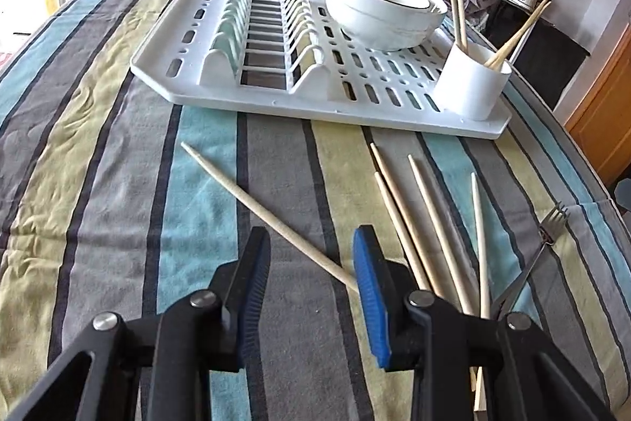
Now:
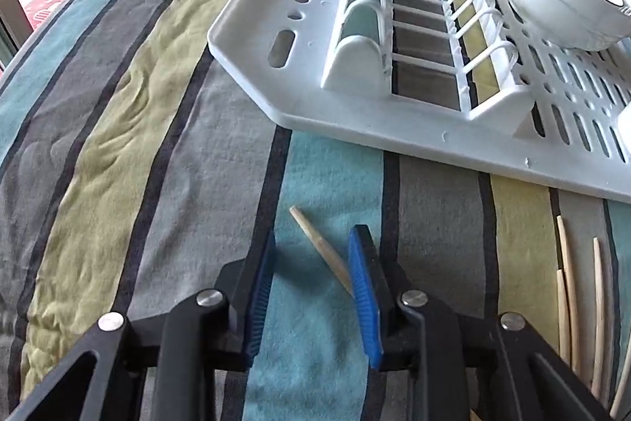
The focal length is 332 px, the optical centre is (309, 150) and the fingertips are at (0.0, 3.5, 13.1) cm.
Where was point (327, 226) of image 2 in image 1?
[204, 152]
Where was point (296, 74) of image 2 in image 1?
[183, 80]
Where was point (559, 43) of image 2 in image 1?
[382, 49]
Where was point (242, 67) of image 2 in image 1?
[151, 75]
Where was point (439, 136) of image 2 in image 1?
[270, 102]
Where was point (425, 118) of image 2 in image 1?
[262, 94]
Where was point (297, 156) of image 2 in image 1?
[185, 121]
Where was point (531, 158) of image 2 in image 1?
[340, 109]
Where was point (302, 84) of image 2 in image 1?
[186, 84]
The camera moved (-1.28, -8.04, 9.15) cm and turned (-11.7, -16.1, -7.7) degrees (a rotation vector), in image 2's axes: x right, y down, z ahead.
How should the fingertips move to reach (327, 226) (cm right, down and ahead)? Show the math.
In image 1: (204, 152)
Lens distortion: small
Corrected for the turn = (204, 152) rotated by (11.7, 16.1, 7.7) degrees = (305, 77)
Shift in y = 77 - 226 = -149 px
Pixels from centre = 77 - 150 = -73 px
Depth = (focal length * move down - pixels from centre * move ahead) / shift = (332 * (-8.04) - (-73) * 9.15) / (-149) = (-2669.28 - (-667.95)) / (-149) = -2001.33 / (-149) = 13.4 cm
Right of the camera = (x - centre x) * depth / focal length = (327 - 309) * 13.4 / 332 = 0.7 cm
Down from the camera = (y - centre y) * depth / focal length = (226 - 150) * 13.4 / 332 = 3.1 cm
From the fingertips = (right, down, depth) - fingertips = (0.7, 3.1, 13.4) - (0.0, 3.5, 13.1) = (0.7, -0.4, 0.3) cm
If I closed now, would that point be between the fingertips? yes
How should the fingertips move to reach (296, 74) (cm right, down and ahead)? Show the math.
In image 1: (183, 80)
Lens distortion: too large to triangulate
Depth: about 15.8 cm
Right of the camera = (x - centre x) * depth / focal length = (296 - 309) * 15.8 / 332 = -0.6 cm
Down from the camera = (y - centre y) * depth / focal length = (74 - 150) * 15.8 / 332 = -3.6 cm
From the fingertips = (right, down, depth) - fingertips = (-0.6, -3.6, 15.8) - (0.0, 3.5, 13.1) = (-0.6, -7.1, 2.7) cm
If I closed now, would that point be between the fingertips? no
